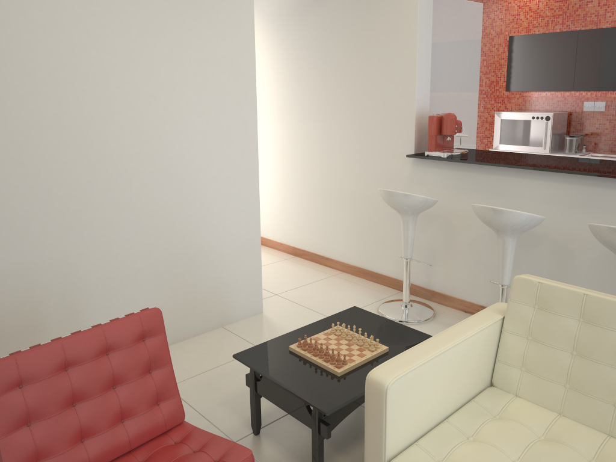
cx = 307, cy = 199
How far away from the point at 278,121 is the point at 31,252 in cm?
308

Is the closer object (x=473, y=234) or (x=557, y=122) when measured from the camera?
(x=473, y=234)

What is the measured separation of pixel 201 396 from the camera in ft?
10.1

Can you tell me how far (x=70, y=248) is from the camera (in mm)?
3143

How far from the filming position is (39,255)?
9.95 ft

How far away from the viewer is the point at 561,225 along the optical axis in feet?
11.6

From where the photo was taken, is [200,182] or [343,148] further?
[343,148]

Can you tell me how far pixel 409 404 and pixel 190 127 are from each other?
2349 mm

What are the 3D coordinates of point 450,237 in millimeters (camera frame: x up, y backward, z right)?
(-303, -4209, 1124)

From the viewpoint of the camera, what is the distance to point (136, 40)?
3238 millimetres

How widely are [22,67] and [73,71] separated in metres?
0.26

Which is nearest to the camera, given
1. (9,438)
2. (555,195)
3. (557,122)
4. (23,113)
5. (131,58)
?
(9,438)

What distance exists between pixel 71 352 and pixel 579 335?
6.45ft

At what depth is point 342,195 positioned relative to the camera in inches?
198

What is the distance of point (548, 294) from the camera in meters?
2.21

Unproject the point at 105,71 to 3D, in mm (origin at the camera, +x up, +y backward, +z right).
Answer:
(756, -3138, -1193)

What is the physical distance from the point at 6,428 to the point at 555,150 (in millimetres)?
6080

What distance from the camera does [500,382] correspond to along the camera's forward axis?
230cm

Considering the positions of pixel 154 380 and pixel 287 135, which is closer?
pixel 154 380

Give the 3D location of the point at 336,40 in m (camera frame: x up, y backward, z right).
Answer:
(1.44, -4.81, 0.26)

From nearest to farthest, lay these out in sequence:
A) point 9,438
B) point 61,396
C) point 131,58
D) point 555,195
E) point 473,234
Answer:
point 9,438 < point 61,396 < point 131,58 < point 555,195 < point 473,234

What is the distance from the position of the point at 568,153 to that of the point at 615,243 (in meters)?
3.61

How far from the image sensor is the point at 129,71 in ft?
10.6
